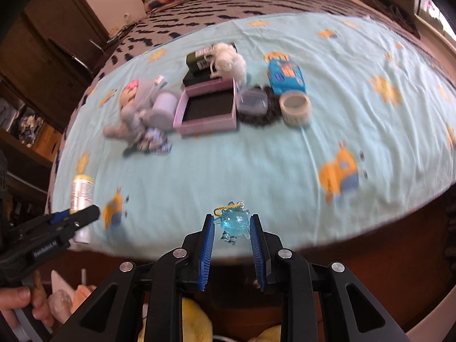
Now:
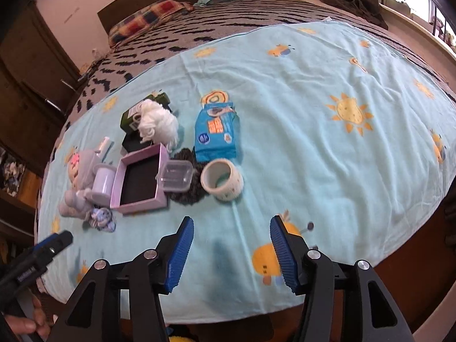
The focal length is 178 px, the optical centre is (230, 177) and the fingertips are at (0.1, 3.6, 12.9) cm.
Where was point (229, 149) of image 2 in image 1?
[301, 89]
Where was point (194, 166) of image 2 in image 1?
[270, 97]
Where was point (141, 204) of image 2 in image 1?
[211, 123]
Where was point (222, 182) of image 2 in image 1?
[298, 109]
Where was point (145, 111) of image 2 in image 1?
[221, 50]
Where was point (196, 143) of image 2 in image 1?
[273, 80]
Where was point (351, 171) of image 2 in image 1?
[387, 127]
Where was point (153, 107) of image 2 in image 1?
[230, 48]
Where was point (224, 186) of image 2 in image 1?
[301, 111]
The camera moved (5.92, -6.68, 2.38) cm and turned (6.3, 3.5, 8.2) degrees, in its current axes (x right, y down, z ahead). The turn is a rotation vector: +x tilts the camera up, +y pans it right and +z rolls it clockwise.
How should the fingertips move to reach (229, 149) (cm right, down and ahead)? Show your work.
Match in image 1: (301, 89)
Lens distortion: too large to triangulate
Depth ≈ 17.2 cm
Right of the camera = (x − centre x) × depth / focal length = (229 − 230) × 17.2 / 178 = -0.1 cm
Down from the camera = (y − centre y) × depth / focal length = (149 − 177) × 17.2 / 178 = -2.7 cm
Offset = (right, down, depth) − fingertips = (-0.1, -2.7, 17.2) − (0.1, 3.6, 12.9) = (-0.2, -6.3, 4.3) cm
Between the fingers? no
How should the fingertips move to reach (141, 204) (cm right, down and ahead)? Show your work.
Match in image 1: (211, 123)
Lens distortion: too large to triangulate
Depth ≈ 18.0 cm
Right of the camera ≈ -9.9 cm
Down from the camera ≈ 3.1 cm
Offset = (right, down, depth) − fingertips = (-9.9, 3.1, 18.0) − (0.1, 3.6, 12.9) = (-10.0, -0.5, 5.1) cm
Between the fingers? no
